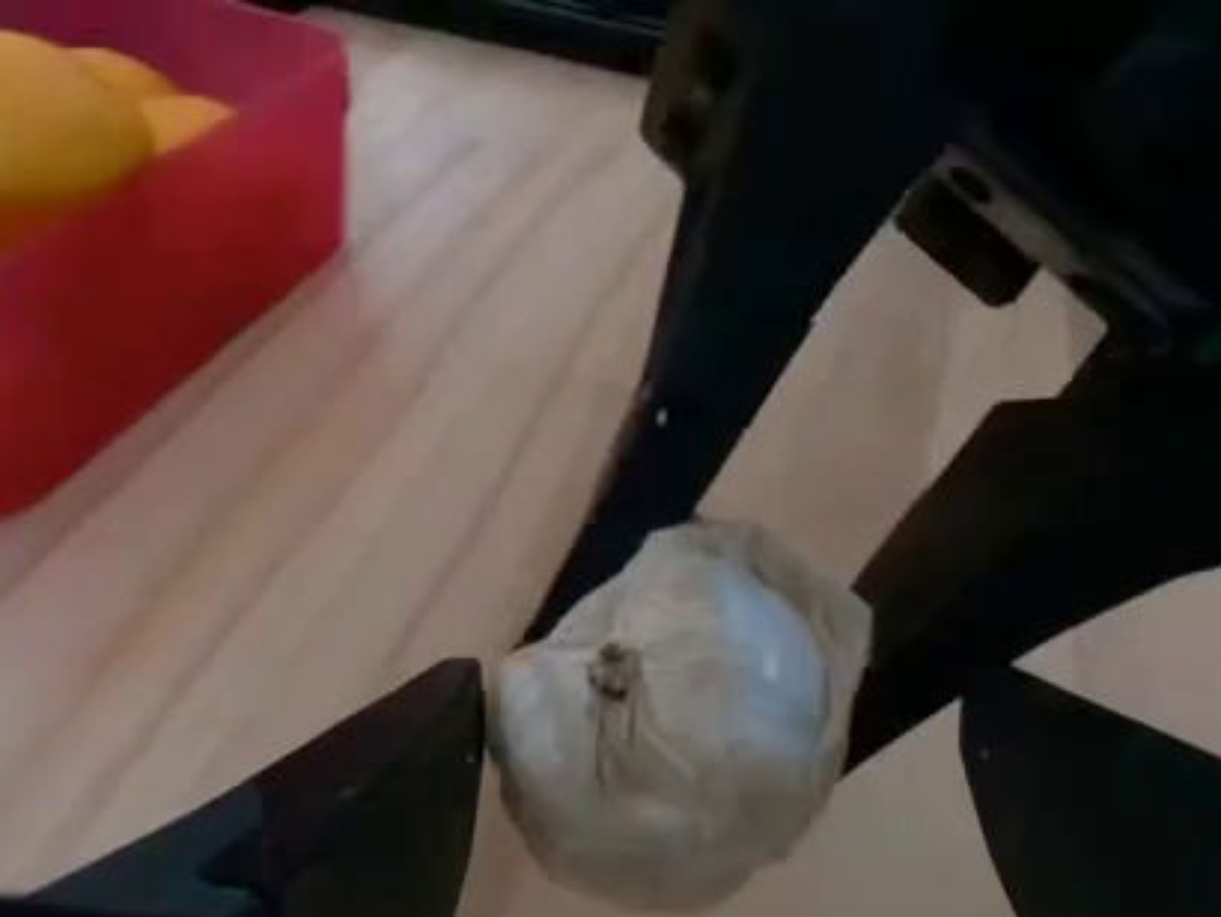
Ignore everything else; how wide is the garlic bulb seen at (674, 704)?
4.4 centimeters wide.
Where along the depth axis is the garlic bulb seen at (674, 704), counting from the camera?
Roughly 9.6 centimeters.
